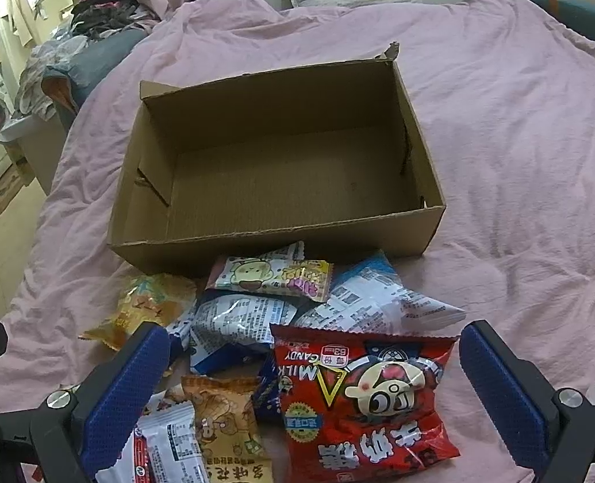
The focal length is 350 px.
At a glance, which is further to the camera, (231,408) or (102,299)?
(102,299)

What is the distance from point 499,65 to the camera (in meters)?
0.607

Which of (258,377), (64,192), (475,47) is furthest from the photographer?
(475,47)

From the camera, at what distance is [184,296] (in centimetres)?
29.5

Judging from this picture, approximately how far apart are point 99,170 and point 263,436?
0.489 meters

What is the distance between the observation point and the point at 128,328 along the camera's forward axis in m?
0.252

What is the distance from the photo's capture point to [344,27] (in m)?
0.912

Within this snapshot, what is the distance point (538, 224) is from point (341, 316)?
24.5 centimetres

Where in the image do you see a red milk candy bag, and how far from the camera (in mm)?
(363, 405), 166 mm

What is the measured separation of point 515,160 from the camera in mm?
383

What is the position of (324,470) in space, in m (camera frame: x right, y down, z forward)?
(0.013, 0.128, 0.168)

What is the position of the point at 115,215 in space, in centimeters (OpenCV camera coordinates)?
(-16.2, -2.2, 28.6)

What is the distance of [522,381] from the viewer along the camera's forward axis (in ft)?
0.223

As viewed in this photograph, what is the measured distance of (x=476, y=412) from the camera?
0.199 m

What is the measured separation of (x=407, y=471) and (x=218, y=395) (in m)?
0.128

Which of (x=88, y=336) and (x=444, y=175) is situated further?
(x=444, y=175)

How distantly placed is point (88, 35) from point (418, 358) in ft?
3.681

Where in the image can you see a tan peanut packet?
(237, 445)

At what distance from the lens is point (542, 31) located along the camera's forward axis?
2.364 ft

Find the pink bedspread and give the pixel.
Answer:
[587, 163]

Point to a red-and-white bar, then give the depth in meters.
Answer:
(182, 468), 0.178 meters
